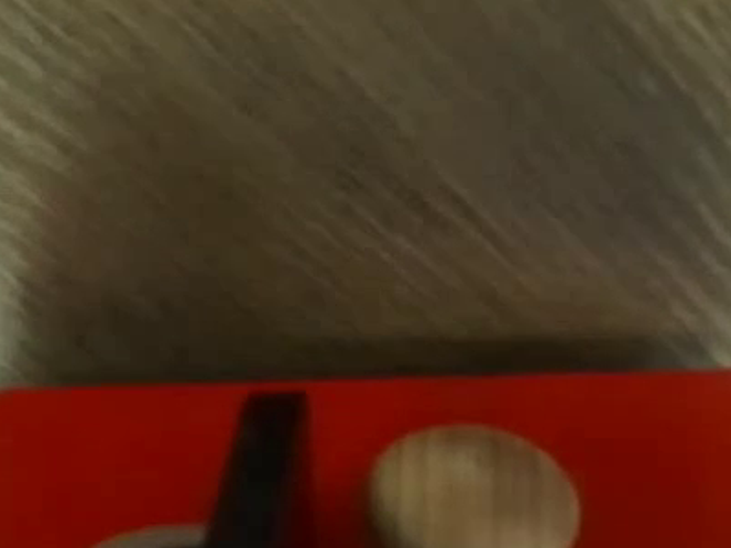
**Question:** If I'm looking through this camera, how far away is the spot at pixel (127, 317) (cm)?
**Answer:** ~20.0 cm.

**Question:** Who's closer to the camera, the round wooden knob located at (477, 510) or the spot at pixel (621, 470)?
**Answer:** The round wooden knob located at (477, 510).

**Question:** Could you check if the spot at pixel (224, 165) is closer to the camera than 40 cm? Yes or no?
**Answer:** Yes.

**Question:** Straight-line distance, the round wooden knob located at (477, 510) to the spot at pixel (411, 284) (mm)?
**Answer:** ~53 mm.

